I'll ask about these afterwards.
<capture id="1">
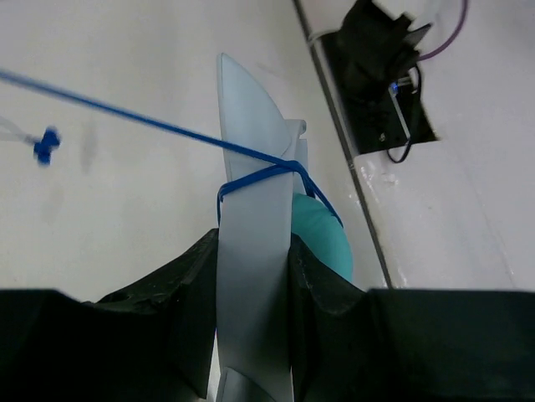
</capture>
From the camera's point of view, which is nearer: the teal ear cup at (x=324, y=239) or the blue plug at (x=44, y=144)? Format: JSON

{"answer": "teal ear cup"}

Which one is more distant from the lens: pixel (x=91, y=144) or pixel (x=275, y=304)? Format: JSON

{"answer": "pixel (x=91, y=144)"}

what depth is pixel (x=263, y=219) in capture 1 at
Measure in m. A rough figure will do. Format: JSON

{"answer_m": 0.13}

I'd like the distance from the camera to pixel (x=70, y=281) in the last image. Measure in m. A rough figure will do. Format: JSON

{"answer_m": 0.40}

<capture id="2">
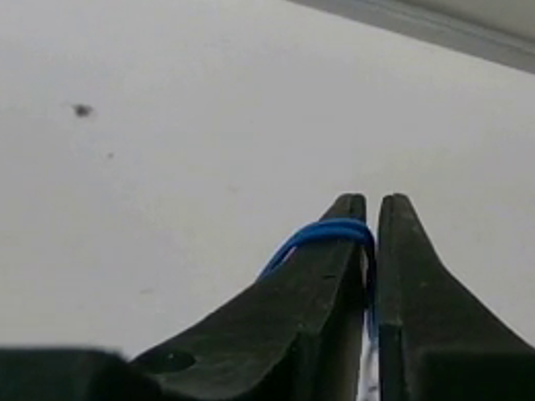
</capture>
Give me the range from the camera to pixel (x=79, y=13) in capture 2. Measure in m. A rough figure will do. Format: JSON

{"answer_m": 0.58}

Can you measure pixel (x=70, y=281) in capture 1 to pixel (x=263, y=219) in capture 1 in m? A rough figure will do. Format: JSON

{"answer_m": 0.37}

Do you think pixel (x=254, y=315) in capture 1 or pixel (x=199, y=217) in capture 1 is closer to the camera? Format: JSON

{"answer": "pixel (x=254, y=315) in capture 1"}

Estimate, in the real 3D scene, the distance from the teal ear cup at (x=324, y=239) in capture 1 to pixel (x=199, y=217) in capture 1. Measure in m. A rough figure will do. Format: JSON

{"answer_m": 0.28}

